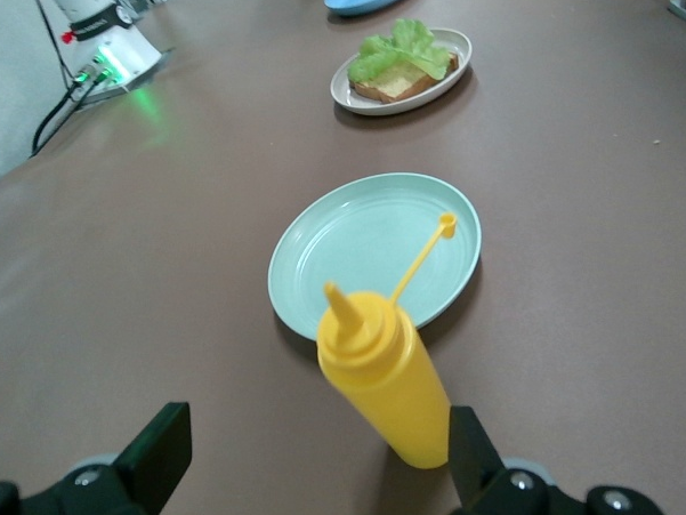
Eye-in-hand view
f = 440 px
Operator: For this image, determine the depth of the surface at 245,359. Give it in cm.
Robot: 39.6 cm.
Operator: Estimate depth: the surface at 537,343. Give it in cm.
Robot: 31.3 cm.
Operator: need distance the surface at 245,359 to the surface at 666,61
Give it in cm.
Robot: 53.7 cm.
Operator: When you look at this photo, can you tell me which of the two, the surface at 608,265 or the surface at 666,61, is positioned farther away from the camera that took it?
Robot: The surface at 666,61.
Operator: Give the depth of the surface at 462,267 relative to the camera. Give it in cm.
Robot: 36.4 cm.
